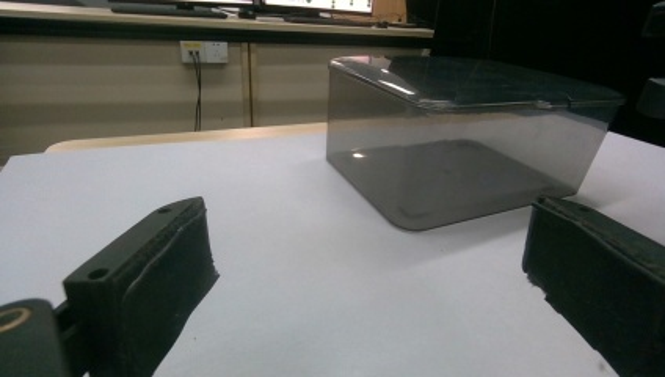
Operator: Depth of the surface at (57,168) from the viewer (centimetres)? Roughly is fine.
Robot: 31 cm
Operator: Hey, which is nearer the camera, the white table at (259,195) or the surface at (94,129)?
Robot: the white table at (259,195)
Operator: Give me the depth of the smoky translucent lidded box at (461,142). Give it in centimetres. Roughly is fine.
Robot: 24 cm
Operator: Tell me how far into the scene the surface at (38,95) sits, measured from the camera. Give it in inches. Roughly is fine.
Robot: 45 in
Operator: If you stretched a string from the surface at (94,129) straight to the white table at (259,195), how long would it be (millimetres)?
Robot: 1285 mm
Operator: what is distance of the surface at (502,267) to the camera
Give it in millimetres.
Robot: 236 mm
